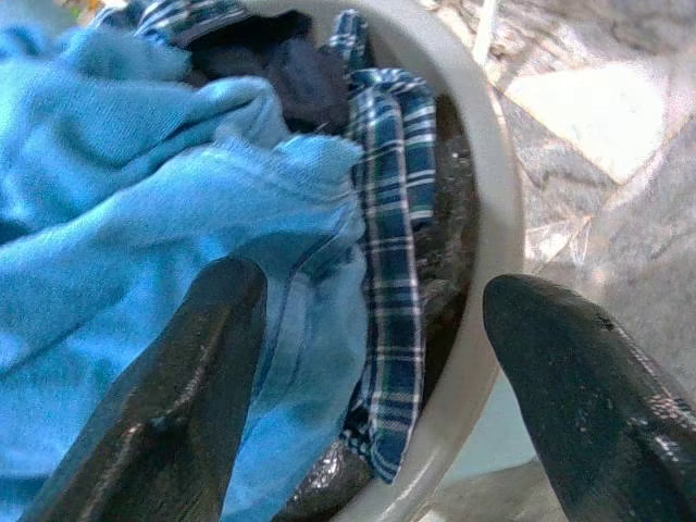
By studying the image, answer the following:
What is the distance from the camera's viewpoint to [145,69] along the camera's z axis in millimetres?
135

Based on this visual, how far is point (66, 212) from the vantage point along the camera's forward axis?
0.326ft

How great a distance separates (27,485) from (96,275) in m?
0.05

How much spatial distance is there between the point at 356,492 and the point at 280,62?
177 mm

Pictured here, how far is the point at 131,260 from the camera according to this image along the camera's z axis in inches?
3.99

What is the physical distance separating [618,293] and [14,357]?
714 millimetres

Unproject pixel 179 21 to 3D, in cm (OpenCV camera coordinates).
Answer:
(-8.2, -11.6, 20.9)

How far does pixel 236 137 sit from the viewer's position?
0.365ft

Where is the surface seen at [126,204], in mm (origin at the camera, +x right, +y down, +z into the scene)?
(-48, -12, 95)

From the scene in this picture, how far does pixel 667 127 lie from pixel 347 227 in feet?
2.48

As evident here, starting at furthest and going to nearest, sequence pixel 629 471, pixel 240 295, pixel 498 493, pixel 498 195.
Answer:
pixel 498 493 > pixel 498 195 > pixel 240 295 > pixel 629 471

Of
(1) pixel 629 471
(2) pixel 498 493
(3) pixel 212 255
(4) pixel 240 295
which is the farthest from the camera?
(2) pixel 498 493

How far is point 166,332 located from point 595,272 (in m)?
0.71

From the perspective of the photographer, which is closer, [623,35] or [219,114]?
[219,114]

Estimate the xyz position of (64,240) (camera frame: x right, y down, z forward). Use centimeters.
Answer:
(-6.1, -0.4, 9.3)

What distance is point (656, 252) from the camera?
63.0cm

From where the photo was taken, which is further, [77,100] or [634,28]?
[634,28]

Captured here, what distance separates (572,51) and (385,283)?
2.673 ft

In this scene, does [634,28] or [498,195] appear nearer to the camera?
[498,195]

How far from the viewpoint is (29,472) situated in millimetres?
102

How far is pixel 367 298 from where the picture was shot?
0.494 ft

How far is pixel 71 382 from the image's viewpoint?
10.3cm

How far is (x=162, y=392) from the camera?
6.0 centimetres
